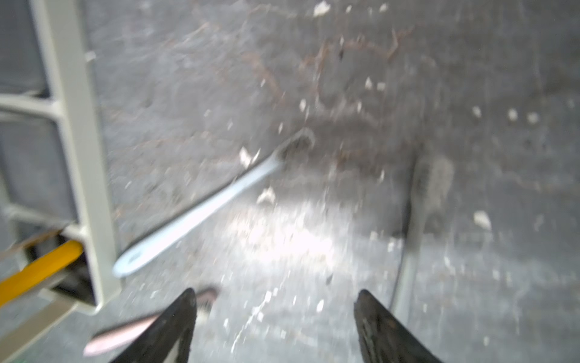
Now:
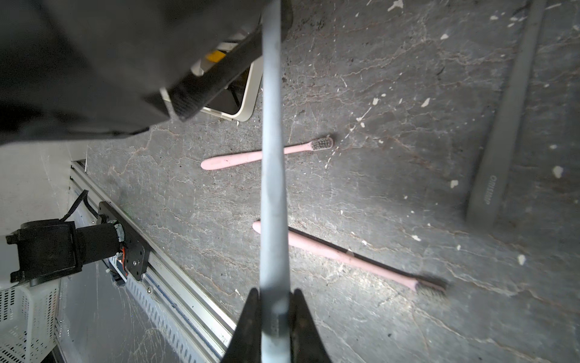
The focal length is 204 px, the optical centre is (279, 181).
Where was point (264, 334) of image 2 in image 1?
moved
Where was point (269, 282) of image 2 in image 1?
moved
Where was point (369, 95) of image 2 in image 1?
[258, 290]
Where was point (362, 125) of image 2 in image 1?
[259, 317]
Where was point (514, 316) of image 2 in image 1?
out of view
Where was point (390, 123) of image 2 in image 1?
[287, 319]
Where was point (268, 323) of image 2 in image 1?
moved
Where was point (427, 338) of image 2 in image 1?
out of view
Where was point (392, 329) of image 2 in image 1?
out of view
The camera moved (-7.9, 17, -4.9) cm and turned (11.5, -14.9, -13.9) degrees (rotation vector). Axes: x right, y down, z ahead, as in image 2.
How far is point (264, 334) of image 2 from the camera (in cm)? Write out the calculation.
In image 1: it moved, so can't triangulate
Depth by eye ~ 8.1 cm
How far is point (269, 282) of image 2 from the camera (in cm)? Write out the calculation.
In image 1: it moved, so can't triangulate
Depth by eye ~ 8.9 cm
